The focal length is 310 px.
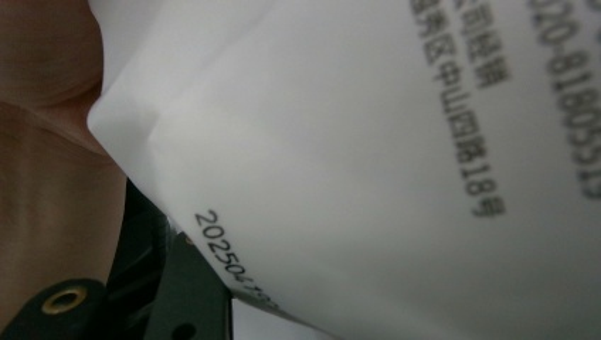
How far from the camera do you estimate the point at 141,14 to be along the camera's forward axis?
0.066 m

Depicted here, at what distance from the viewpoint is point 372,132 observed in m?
0.049

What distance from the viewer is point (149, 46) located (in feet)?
0.206

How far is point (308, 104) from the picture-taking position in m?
0.051

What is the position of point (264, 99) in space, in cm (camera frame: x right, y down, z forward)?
(-0.6, -1.2, 5.4)

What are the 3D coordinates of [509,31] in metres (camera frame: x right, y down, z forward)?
(0.028, -0.018, 0.040)

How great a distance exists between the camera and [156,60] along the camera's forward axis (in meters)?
0.062

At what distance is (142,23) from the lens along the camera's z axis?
0.211ft

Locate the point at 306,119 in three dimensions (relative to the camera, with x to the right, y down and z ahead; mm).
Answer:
(1, -8, 52)

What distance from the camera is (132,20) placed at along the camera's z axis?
6.5cm

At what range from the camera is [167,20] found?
0.194ft

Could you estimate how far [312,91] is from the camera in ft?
0.166
